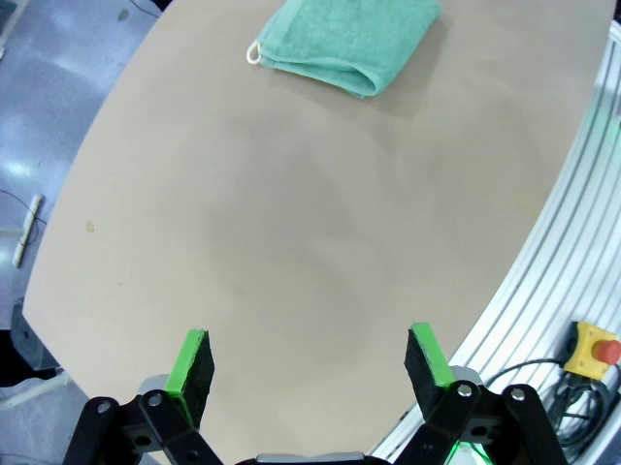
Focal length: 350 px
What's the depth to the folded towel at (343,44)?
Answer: About 386mm
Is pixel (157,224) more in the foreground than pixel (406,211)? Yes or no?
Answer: No
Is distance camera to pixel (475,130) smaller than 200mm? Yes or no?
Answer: No
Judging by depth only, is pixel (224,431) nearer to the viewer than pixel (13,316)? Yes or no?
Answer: Yes
